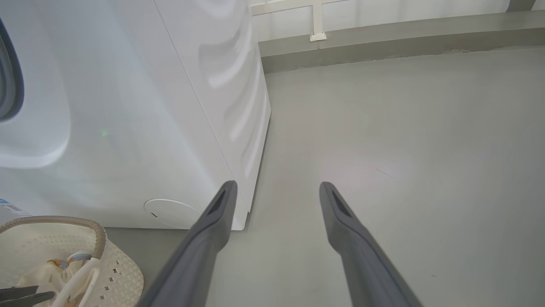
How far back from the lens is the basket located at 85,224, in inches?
11.7 in.

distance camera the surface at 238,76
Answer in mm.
367 mm.

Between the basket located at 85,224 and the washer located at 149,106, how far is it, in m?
0.242 m.

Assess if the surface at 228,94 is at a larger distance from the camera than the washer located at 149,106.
Yes.

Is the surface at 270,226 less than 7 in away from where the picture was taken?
No.

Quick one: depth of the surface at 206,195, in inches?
11.4 in.

